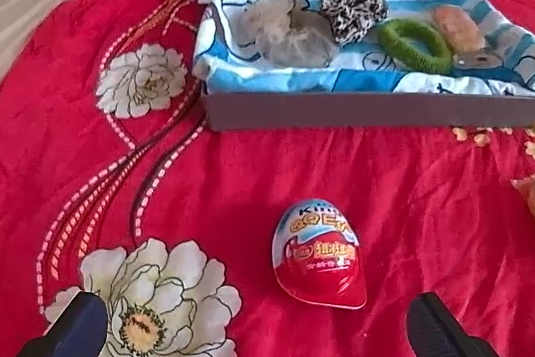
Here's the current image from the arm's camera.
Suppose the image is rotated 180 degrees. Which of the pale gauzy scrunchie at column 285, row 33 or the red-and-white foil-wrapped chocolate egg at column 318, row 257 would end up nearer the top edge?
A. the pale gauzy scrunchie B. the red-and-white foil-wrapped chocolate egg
B
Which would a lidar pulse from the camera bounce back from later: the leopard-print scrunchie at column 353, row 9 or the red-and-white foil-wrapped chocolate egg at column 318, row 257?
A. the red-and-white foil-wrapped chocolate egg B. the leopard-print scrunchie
B
